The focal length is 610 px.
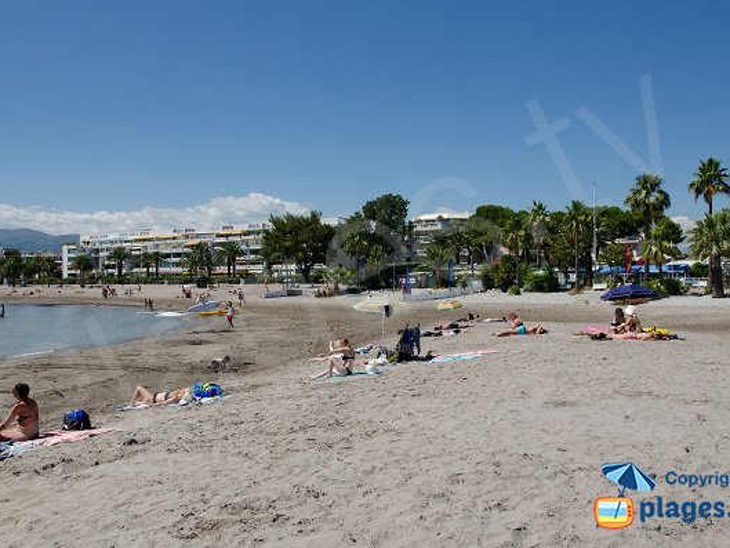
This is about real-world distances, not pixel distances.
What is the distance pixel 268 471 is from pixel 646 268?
41855 millimetres

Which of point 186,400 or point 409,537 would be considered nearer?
point 409,537

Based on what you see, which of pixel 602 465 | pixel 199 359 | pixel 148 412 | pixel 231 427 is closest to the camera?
pixel 602 465

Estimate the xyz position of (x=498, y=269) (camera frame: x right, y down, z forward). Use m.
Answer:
(11.74, -0.35, 53.20)

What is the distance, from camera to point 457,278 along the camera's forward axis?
77.4 m

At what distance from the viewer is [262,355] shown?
73.3ft

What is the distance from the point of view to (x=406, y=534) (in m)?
5.00

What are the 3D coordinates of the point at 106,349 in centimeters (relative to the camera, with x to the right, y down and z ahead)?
(-1069, 315, 2534)

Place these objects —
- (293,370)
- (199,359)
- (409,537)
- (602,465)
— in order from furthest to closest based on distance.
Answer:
(199,359) → (293,370) → (602,465) → (409,537)

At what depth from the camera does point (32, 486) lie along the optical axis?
7.40m

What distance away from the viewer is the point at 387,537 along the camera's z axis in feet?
16.4

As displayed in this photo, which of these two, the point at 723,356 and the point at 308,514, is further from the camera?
the point at 723,356

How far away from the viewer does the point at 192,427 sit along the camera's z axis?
32.5 ft

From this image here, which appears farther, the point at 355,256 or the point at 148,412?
the point at 355,256

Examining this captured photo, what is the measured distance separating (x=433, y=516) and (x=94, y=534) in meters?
3.11

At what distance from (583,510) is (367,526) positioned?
1855mm

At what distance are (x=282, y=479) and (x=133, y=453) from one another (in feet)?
9.50

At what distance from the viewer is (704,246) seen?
3671cm

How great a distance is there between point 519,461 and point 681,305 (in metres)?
32.2

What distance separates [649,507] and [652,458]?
1.32 metres

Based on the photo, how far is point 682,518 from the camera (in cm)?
496

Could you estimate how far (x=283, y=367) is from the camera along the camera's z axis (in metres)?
18.6

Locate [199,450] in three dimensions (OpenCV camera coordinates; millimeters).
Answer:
(-2250, 2402, 8294)
